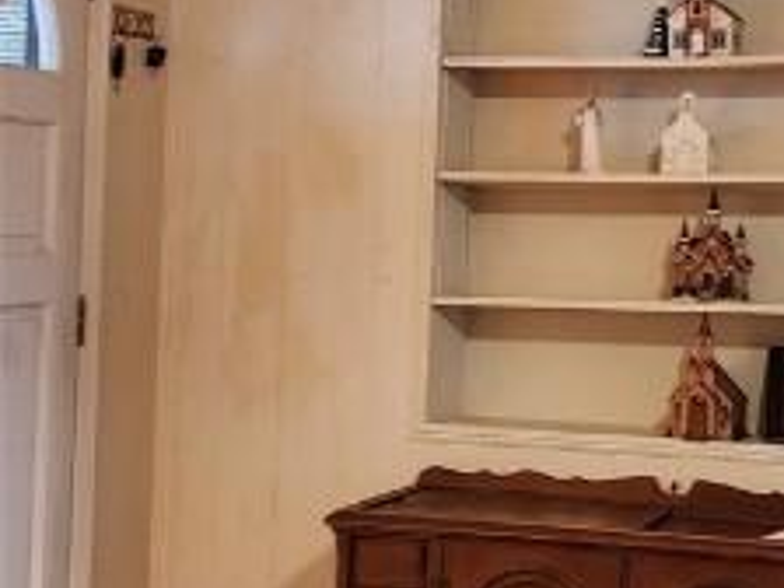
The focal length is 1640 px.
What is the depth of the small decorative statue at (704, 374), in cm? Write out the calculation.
Edge pixels: (705, 315), (705, 443)
Physical size ≈ 30.2 cm
Apparent size = 443 − 315 = 128 px
Depth = focal length × physical size / apparent size = 1640 × 30.2 / 128 = 386.9 cm
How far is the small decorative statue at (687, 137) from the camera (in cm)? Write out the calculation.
Edge pixels: (687, 91), (684, 182)
Physical size ≈ 21.7 cm
Apparent size = √((687 − 684)² + (182 − 91)²) = 91 px
Depth = focal length × physical size / apparent size = 1640 × 21.7 / 91 = 391.1 cm
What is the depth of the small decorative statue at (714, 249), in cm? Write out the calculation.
Edge pixels: (712, 193), (712, 303)
Physical size ≈ 26.2 cm
Apparent size = 303 − 193 = 110 px
Depth = focal length × physical size / apparent size = 1640 × 26.2 / 110 = 390.6 cm
